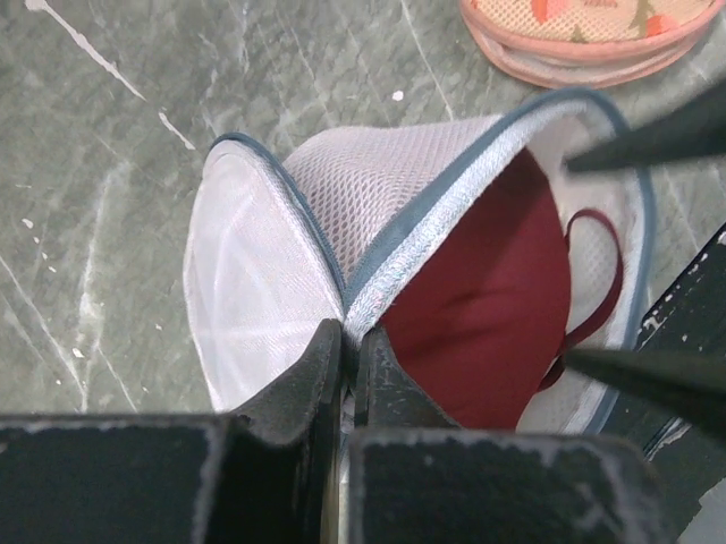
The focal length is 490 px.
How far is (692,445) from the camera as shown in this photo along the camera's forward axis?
0.322m

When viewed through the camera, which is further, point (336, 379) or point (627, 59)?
point (627, 59)

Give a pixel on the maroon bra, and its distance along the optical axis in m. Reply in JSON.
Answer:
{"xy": [478, 295], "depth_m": 0.229}

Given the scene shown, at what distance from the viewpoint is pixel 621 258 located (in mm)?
226

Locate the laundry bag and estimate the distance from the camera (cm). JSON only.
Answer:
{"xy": [262, 272], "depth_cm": 17.3}

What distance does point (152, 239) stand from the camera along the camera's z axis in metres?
0.301

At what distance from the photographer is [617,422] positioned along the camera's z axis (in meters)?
0.321

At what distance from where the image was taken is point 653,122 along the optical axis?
0.108 m

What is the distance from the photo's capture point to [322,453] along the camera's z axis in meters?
0.070

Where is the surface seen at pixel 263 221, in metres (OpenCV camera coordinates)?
(-0.034, -0.017, 0.170)

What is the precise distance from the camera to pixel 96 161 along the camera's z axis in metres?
0.300

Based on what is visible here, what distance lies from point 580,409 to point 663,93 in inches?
9.55

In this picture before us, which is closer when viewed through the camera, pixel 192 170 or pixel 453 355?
pixel 453 355

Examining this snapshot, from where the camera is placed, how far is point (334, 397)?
92mm

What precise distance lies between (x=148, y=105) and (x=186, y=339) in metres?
0.145

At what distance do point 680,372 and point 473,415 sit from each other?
124 mm

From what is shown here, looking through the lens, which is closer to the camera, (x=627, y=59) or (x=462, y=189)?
(x=462, y=189)

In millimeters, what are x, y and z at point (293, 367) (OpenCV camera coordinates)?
(-15, 20, 104)

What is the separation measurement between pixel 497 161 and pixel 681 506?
0.306 meters
